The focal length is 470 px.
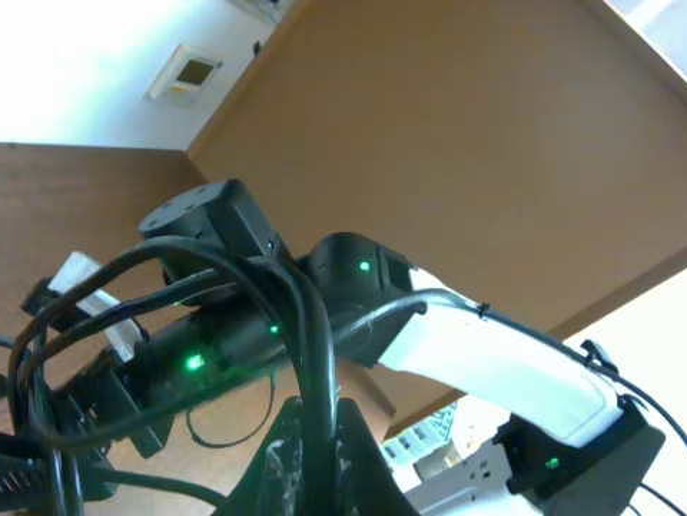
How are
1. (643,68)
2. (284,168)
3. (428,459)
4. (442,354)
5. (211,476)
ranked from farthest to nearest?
(428,459)
(284,168)
(643,68)
(211,476)
(442,354)

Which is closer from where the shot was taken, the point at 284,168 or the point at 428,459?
the point at 284,168

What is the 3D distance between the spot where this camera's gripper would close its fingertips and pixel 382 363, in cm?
21.8

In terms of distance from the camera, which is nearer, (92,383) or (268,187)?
(92,383)

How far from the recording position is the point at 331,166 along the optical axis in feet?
3.309

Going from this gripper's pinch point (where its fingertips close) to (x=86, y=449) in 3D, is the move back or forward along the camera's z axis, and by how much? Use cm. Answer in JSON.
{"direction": "forward", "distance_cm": 14.8}

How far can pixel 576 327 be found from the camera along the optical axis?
85.0 cm

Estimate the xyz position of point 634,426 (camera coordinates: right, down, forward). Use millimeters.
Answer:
(200, 116, 323)

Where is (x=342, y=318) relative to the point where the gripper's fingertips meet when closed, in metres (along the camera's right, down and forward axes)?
(0.003, 0.002, 0.178)

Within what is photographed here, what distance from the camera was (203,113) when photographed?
1065 mm

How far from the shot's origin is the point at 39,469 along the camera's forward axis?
0.818 feet

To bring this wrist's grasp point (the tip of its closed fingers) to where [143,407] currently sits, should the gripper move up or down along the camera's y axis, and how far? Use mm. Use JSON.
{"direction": "down", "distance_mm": 60}

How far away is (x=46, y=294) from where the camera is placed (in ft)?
0.938

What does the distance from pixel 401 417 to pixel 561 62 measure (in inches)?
30.34

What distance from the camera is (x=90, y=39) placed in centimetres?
68.3

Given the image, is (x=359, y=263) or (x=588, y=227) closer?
(x=359, y=263)

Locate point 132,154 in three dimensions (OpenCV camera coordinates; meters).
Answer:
(-0.445, -0.219, 0.962)

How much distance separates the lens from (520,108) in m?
0.850

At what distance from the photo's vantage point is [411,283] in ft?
1.021

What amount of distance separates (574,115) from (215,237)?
76.0 cm

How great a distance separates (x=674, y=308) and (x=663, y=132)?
3.626ft

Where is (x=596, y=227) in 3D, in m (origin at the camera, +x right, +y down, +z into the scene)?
(0.445, -0.054, 0.831)

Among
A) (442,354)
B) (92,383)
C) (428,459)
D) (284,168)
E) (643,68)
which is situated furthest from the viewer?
(428,459)

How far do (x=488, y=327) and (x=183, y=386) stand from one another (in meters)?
0.204

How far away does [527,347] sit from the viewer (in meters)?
0.323

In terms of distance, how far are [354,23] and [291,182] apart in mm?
354

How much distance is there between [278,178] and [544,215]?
0.566 metres
